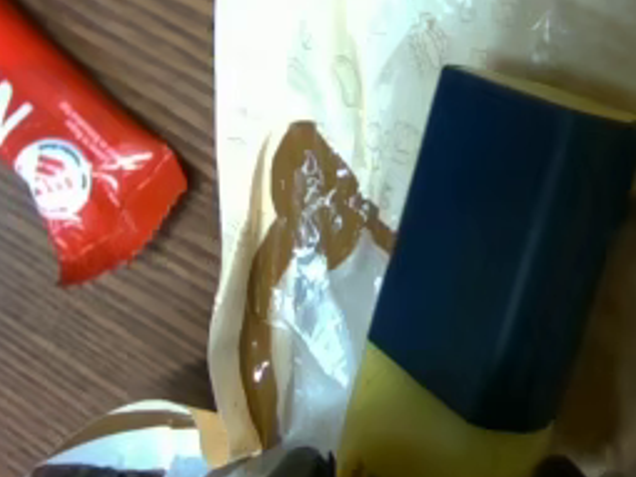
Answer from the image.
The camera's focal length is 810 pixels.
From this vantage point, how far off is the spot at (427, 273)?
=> 3.3 inches.
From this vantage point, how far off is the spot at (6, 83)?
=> 6.3 inches.
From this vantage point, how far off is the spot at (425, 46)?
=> 4.1 inches.
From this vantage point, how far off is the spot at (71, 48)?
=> 6.5 inches.
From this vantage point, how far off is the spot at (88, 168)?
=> 6.2 inches.
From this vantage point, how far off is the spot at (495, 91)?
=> 3.1 inches.
